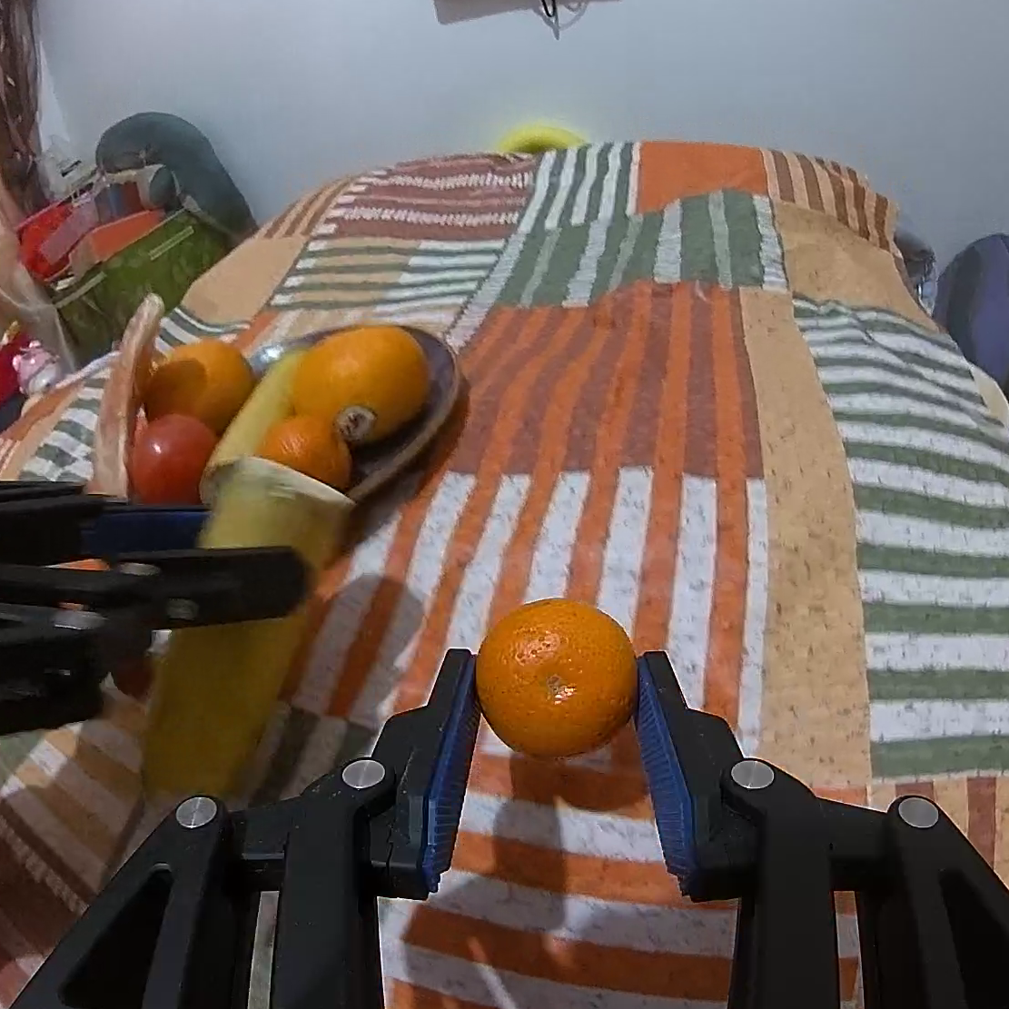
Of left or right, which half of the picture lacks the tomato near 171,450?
right

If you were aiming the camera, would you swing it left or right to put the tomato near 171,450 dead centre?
left

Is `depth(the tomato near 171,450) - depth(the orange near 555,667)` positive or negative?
positive

